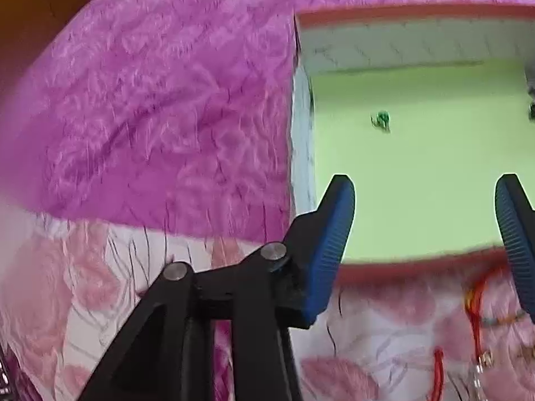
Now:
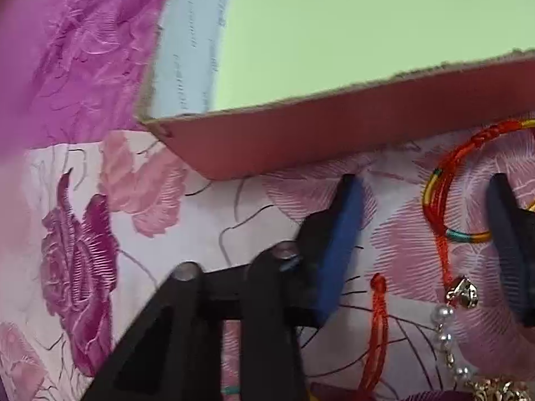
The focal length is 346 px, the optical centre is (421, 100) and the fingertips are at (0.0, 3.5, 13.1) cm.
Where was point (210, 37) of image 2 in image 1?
[305, 176]
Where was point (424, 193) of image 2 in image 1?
[466, 300]
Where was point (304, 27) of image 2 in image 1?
[381, 178]
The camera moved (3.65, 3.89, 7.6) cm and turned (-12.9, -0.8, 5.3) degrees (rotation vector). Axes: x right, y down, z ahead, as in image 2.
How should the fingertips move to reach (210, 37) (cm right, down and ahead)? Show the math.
Same point in image 1: (305, 176)
Lens distortion: too large to triangulate
Estimated depth ≈ 14.9 cm
Right of the camera ≈ -10.7 cm
Down from the camera ≈ -3.2 cm
Offset = (right, down, depth) − fingertips = (-10.7, -3.2, 14.9) − (0.0, 3.5, 13.1) = (-10.7, -6.7, 1.8) cm
Between the fingers? no
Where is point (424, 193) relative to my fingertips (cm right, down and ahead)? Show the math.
Same point in image 1: (466, 300)
Lens distortion: too large to triangulate
Estimated depth ≈ 12.1 cm
Right of the camera = (x − centre x) × depth / focal length = (424 − 421) × 12.1 / 346 = 0.1 cm
Down from the camera = (y − centre y) × depth / focal length = (193 − 100) × 12.1 / 346 = 3.3 cm
Offset = (right, down, depth) − fingertips = (0.1, 3.3, 12.1) − (0.0, 3.5, 13.1) = (0.1, -0.2, -1.0) cm
Between the fingers? yes
